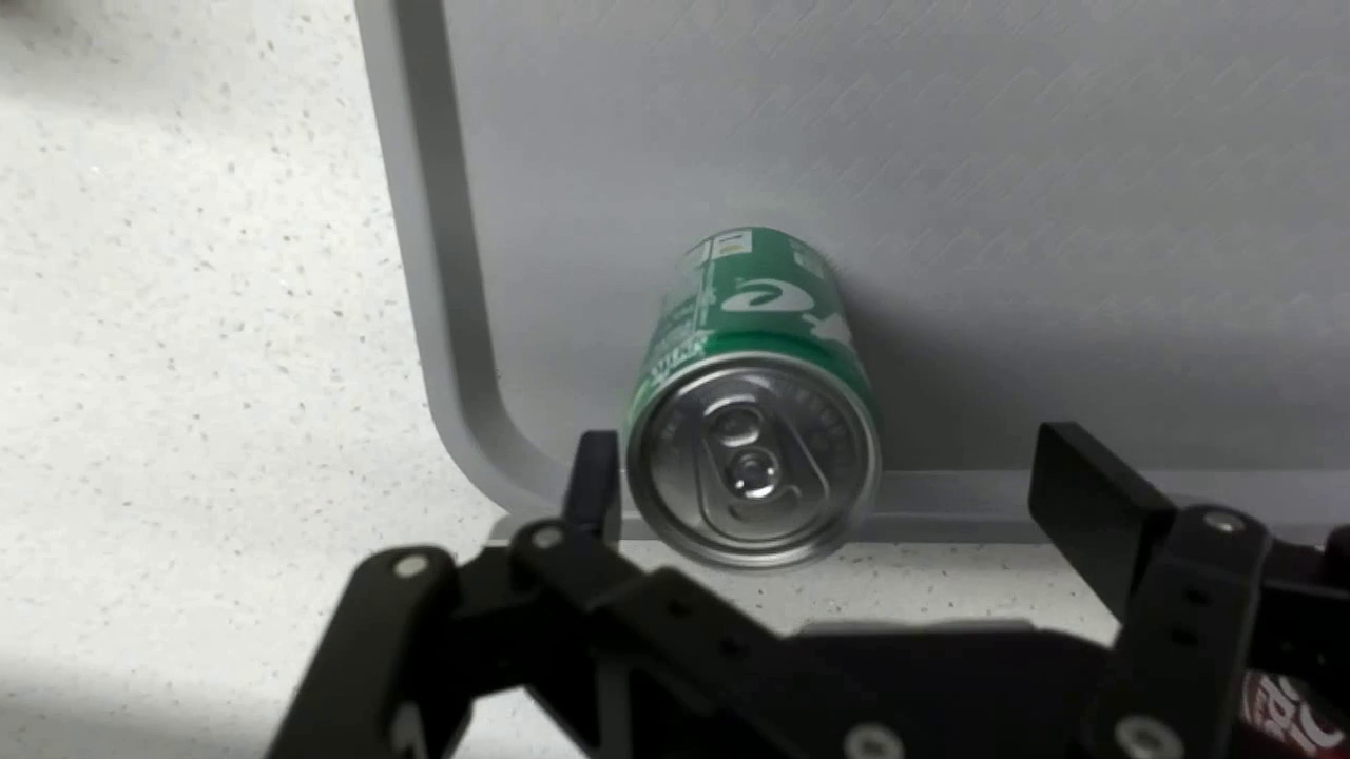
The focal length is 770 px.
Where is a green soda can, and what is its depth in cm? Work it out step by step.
Pixel: (752, 446)
Opposite edges: (625, 413), (868, 385)
Apparent size = √((868 − 625)² + (413 − 385)²) = 245 px
Real size ≈ 5.1 cm
Depth = focal length × real size / apparent size = 770 × 5.1 / 245 = 16.0 cm
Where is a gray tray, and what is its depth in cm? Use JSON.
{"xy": [1052, 164], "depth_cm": 23.3}
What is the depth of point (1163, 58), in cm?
21.9
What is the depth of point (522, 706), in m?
0.34
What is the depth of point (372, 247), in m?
0.26
